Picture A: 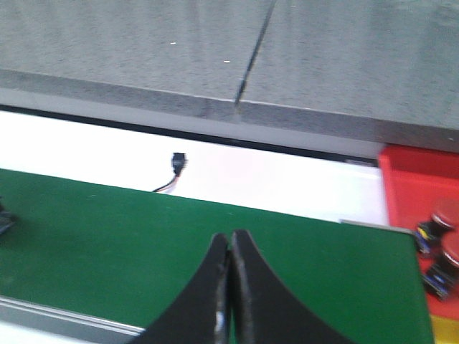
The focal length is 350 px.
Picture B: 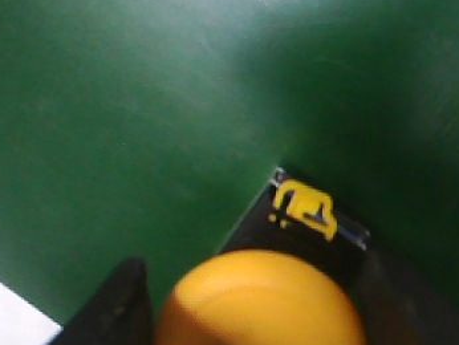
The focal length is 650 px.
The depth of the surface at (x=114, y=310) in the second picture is 97 mm.
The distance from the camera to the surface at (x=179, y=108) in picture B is 182 mm.
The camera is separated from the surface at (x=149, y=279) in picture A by 338 mm.
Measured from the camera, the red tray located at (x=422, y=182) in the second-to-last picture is 519 mm away.
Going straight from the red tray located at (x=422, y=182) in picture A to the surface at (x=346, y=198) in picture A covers 119 mm.
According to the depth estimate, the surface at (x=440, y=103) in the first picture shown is 504 mm from the camera.
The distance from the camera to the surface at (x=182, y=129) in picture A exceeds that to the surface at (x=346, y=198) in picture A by 91 mm.
